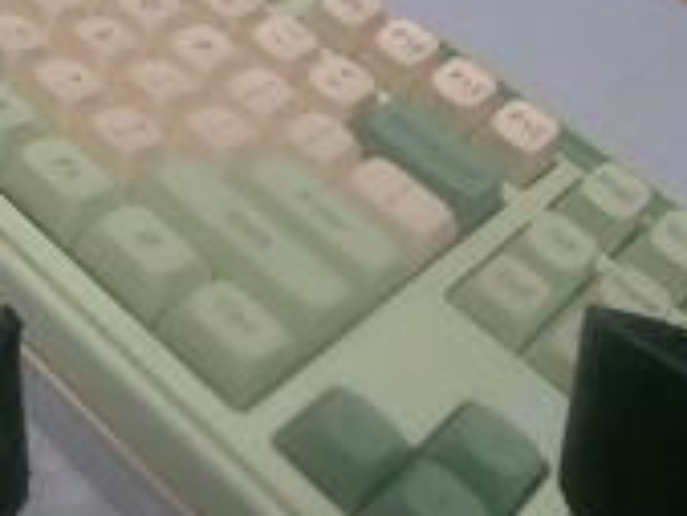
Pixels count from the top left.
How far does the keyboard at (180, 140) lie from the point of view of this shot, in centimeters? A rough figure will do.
19
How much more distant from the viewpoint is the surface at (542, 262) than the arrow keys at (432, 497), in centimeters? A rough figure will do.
5
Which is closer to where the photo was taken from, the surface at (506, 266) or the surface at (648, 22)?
surface at (506, 266)
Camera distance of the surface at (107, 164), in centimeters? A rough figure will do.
18
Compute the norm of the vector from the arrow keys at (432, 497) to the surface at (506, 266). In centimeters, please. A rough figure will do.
6
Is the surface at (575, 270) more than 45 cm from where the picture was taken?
Nope.
